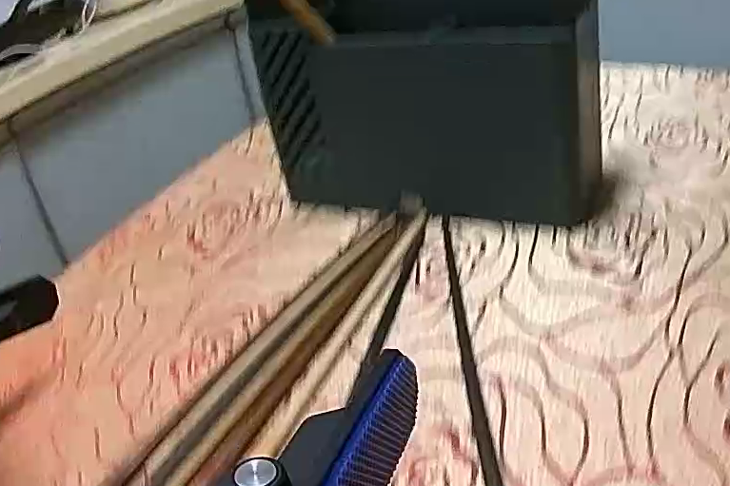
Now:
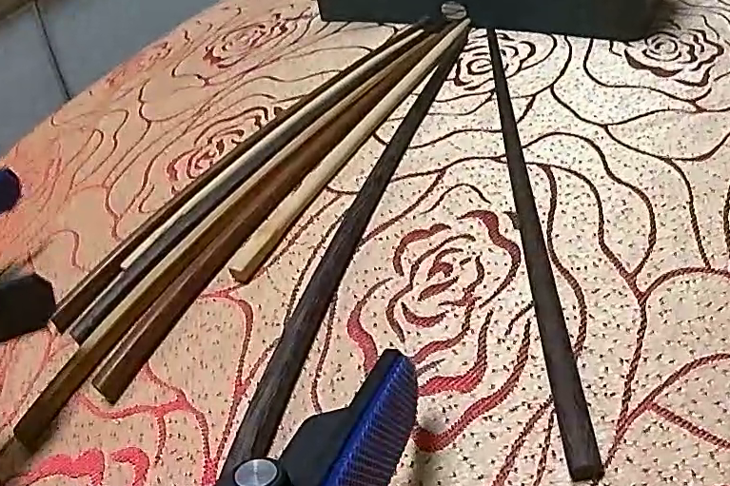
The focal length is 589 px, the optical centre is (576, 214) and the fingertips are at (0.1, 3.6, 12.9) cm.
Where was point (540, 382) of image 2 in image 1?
out of view
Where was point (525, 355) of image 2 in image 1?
out of view
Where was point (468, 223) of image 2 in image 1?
[435, 440]
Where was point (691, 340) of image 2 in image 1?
out of view
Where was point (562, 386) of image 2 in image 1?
out of view
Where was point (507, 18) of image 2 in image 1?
[460, 211]
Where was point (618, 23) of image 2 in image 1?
[560, 211]
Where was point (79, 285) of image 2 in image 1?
[109, 482]
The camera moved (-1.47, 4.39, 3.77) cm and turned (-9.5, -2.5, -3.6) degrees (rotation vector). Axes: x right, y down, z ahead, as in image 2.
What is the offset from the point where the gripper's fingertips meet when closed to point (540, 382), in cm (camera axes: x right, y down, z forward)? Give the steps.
Match in image 1: out of view, so can't triangulate
Estimated depth ~ 13.9 cm
Right of the camera = (x - centre x) * depth / focal length = (540 - 576) * 13.9 / 589 = -0.8 cm
Down from the camera = (y - centre y) * depth / focal length = (382 - 214) * 13.9 / 589 = 4.0 cm
From the fingertips = (right, down, depth) - fingertips = (-0.8, 4.0, 13.9) - (0.1, 3.6, 12.9) = (-0.9, 0.4, 1.0) cm
If I closed now, would that point be between the fingertips? maybe
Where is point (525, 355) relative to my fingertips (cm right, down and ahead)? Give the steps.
Match in image 1: out of view, so can't triangulate
Estimated depth ~ 14.6 cm
Right of the camera = (x - centre x) * depth / focal length = (525 - 576) * 14.6 / 589 = -1.3 cm
Down from the camera = (y - centre y) * depth / focal length = (355 - 214) * 14.6 / 589 = 3.5 cm
From the fingertips = (right, down, depth) - fingertips = (-1.3, 3.5, 14.6) - (0.1, 3.6, 12.9) = (-1.4, -0.1, 1.7) cm
If I closed now, would that point be between the fingertips? no
